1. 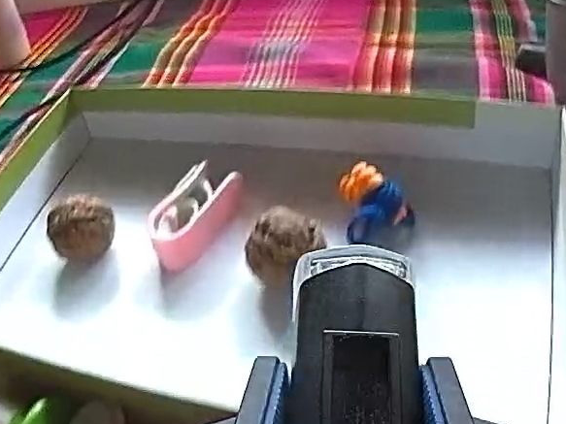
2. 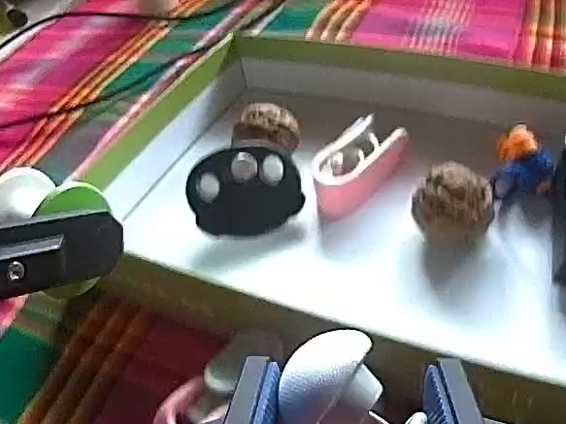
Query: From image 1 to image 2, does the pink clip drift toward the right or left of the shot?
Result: right
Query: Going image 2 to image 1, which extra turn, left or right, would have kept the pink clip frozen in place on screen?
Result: left
